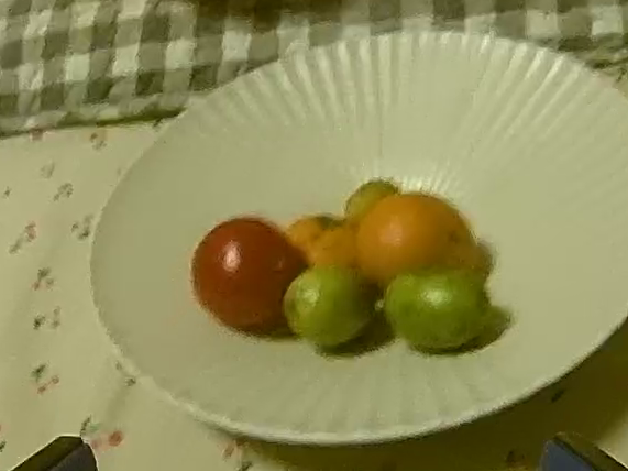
<question>To tow the white ribbed plate at (540, 107) toward the nearer side edge of the picture, do you pull it right?</question>
<answer>yes</answer>
<question>Sorting detections by x descending, would the white ribbed plate at (540, 107) come after or before an object sitting exactly at the image centre?</question>
<answer>before</answer>
